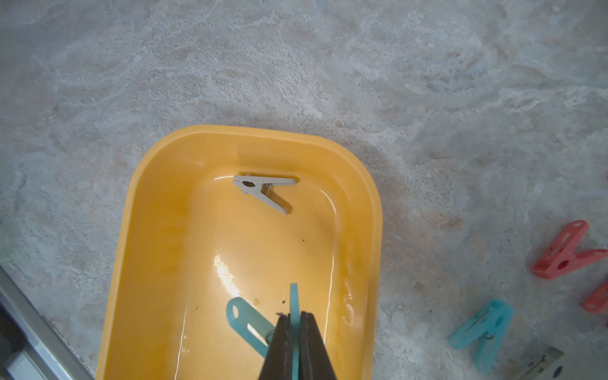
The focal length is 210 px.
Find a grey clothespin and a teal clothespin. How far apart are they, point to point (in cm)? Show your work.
Grey clothespin: pixel (263, 189), depth ≈ 19.4 cm
Teal clothespin: pixel (246, 320), depth ≈ 18.7 cm
Difference in the image plane ≈ 10.8 cm
Depth difference = 19.4 - 18.7 = 0.7 cm
Total distance = √(difference in the image plane² + depth difference²) = √(10.8² + 0.7²) = 10.8 cm
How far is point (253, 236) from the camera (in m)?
0.193
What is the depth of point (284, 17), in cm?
22.1
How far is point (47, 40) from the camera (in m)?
0.231
